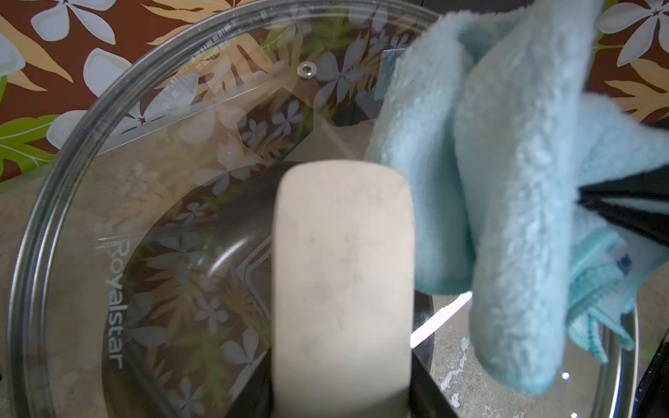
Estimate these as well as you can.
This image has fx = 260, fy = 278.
1. How far are the surface at <643, 50> and the surface at <495, 400> from each other?
A. 111.5 cm B. 59.9 cm C. 207.4 cm
B
2. What's the range from the camera to the surface at <495, 400>?
A. 31.1 cm B. 62.0 cm
A
3. How far into the scene is the surface at <513, 48>, counting from the camera?
A. 1.0 cm B. 6.3 cm C. 3.4 cm D. 1.8 cm
B
4. what depth is the surface at <643, 50> at
A. 73.6 cm B. 42.9 cm
B
5. Estimate the distance between the camera and the surface at <306, 399>.
A. 11.6 cm B. 6.6 cm C. 3.8 cm
B
